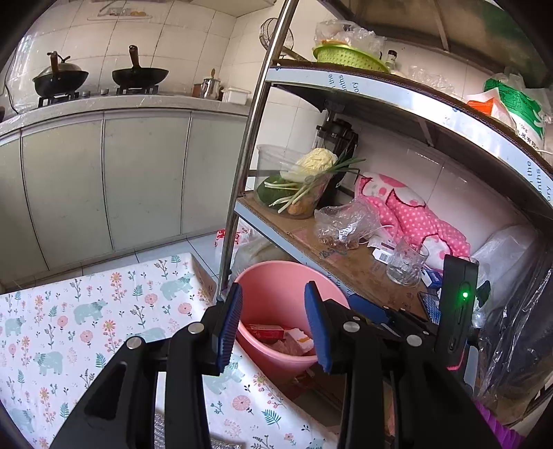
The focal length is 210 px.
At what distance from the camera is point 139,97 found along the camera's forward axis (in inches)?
22.21

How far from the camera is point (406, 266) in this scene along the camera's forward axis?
39.3 centimetres

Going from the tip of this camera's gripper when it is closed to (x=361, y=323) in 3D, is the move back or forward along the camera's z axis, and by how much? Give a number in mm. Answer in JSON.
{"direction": "back", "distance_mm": 54}

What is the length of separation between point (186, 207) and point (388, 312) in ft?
3.44

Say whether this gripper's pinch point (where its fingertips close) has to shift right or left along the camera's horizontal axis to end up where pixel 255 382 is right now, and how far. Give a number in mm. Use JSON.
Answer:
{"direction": "left", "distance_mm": 24}

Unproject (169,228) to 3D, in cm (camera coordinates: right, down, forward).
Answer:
(-55.4, -3.7, 103.1)

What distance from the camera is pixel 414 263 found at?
38.0 cm

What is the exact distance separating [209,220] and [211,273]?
334 millimetres

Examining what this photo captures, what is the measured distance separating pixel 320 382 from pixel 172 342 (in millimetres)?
560

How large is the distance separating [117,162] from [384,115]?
1032 mm

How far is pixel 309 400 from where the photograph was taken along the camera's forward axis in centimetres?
45.0

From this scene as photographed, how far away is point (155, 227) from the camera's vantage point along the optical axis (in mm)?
961

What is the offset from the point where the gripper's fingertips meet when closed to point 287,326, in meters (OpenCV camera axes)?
(0.032, 0.198, 0.380)

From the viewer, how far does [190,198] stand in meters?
1.02

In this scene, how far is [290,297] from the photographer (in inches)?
18.96

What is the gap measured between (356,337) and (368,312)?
7.06 inches

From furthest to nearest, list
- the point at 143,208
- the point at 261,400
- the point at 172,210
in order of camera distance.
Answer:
the point at 172,210 → the point at 143,208 → the point at 261,400

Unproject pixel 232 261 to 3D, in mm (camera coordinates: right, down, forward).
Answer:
(-153, 93, 747)

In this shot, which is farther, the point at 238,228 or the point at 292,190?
the point at 238,228

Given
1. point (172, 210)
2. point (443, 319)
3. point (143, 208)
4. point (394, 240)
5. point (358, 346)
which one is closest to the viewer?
point (358, 346)

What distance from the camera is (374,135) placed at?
64.9 cm

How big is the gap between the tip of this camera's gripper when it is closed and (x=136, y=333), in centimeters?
24.6

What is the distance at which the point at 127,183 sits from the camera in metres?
0.74

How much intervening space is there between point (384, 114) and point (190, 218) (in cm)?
104.1

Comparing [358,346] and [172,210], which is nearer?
[358,346]

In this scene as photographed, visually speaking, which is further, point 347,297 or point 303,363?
point 347,297

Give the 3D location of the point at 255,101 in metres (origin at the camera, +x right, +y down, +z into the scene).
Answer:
(-0.050, -0.354, 0.483)
